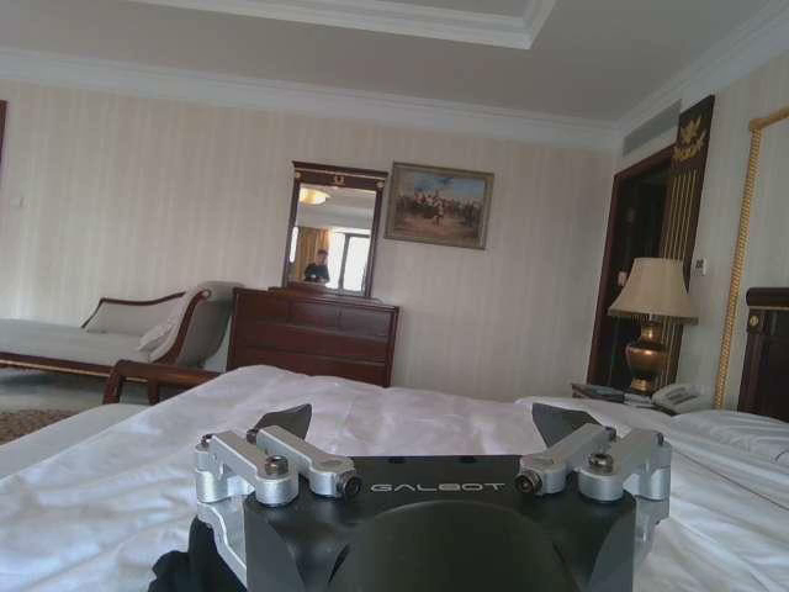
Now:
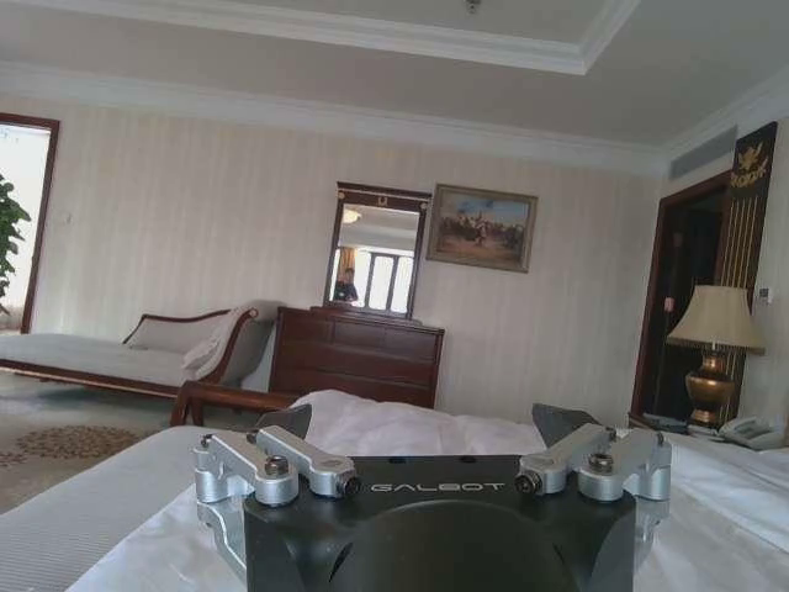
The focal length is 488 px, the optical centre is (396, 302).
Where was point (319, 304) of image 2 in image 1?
[278, 284]
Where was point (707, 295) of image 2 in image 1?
[645, 267]
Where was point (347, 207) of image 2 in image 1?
[305, 187]
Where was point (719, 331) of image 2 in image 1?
[655, 302]
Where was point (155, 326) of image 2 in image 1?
[114, 309]
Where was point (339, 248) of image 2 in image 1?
[298, 228]
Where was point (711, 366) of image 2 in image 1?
[649, 336]
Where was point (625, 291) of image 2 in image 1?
[581, 266]
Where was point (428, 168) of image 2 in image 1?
[384, 146]
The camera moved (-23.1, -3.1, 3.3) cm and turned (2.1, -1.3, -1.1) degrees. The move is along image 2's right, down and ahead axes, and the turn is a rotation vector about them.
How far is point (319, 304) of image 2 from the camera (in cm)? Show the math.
Match in image 1: (278, 284)
Lens distortion: small
Corrected for the turn = (278, 284) rotated by (-2.1, 1.3, 1.1) degrees = (290, 300)
Parallax in x = 290 - 319 = -29 px
Pixels from centre = 290 - 396 = -106 px
Depth = (focal length × move right - pixels from centre × move ahead) / parallax = (488 × (-23.1) - (-106) × 3.3) / (-29) = (-11272.8 - (-349.8)) / (-29) = -10923 / (-29) = 376.7 cm
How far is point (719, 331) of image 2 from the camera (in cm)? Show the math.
Match in image 1: (655, 302)
Lens distortion: small
Corrected for the turn = (655, 302) rotated by (-2.1, 1.3, 1.1) degrees = (669, 325)
Parallax in x = 669 - 719 = -50 px
Pixels from centre = 669 - 396 = 273 px
Depth = (focal length × move right - pixels from centre × move ahead) / parallax = (488 × (-23.1) - 273 × 3.3) / (-50) = (-11272.8 - 900.9) / (-50) = -12173.7 / (-50) = 243.5 cm
